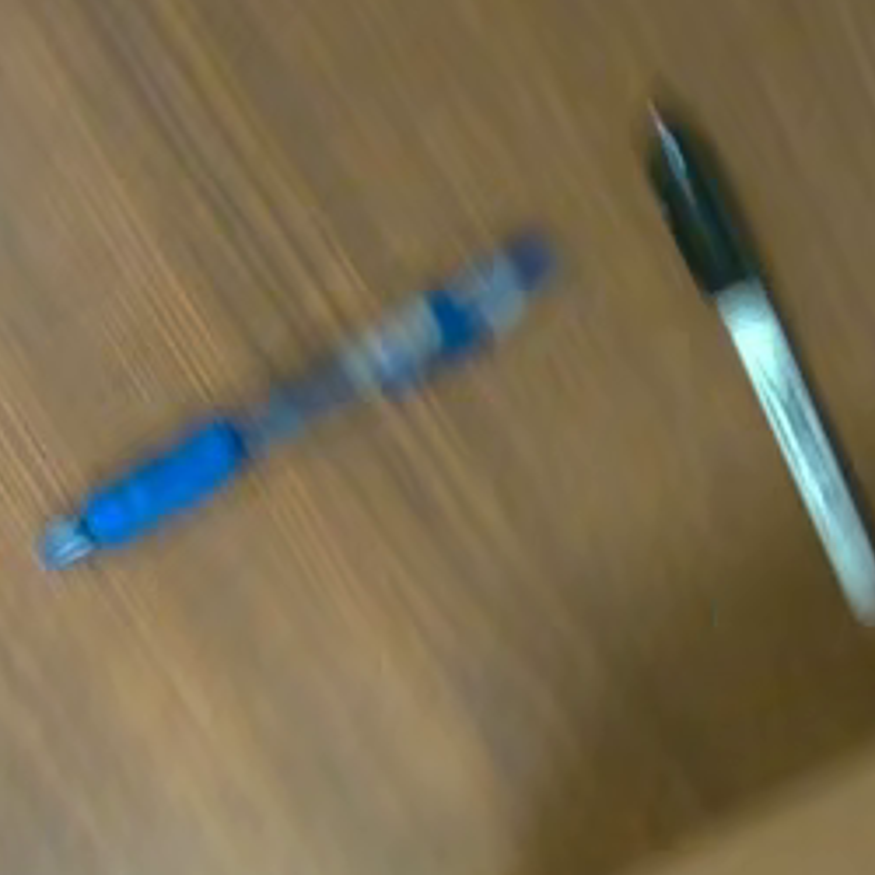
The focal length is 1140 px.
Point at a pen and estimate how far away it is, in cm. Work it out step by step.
Pixel: (442, 327)
Edge pixels: (42, 559), (551, 264)
Apparent size = sqrt((551 - 42)**2 + (559 - 264)**2) = 588 px
True size ~ 14.6 cm
Depth = focal length * true size / apparent size = 1140 * 14.6 / 588 = 28.3 cm
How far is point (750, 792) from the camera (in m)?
0.31
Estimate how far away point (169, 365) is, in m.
0.28
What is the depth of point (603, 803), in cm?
30.7
